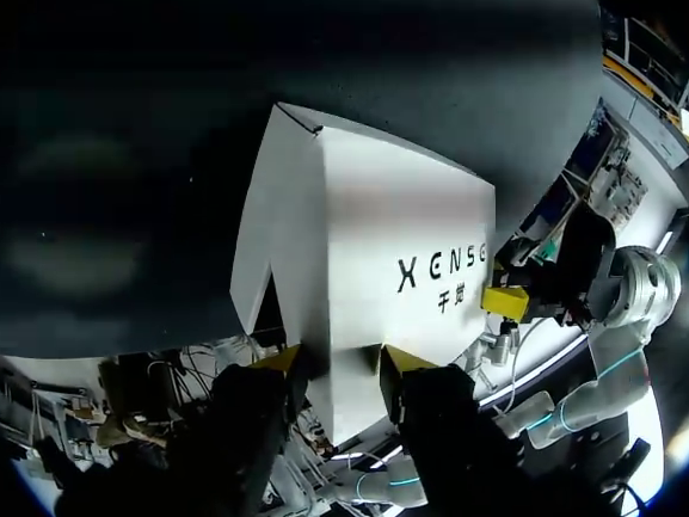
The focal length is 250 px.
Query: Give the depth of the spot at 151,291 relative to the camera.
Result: 13.6 cm.
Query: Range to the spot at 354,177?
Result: 8.5 cm.
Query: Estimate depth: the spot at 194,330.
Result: 19.3 cm.
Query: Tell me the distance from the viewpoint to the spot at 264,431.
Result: 5.7 cm.
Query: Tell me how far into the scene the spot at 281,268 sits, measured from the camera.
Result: 10.9 cm.
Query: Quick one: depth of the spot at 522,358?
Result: 381.8 cm.
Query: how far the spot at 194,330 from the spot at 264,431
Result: 17.8 cm.
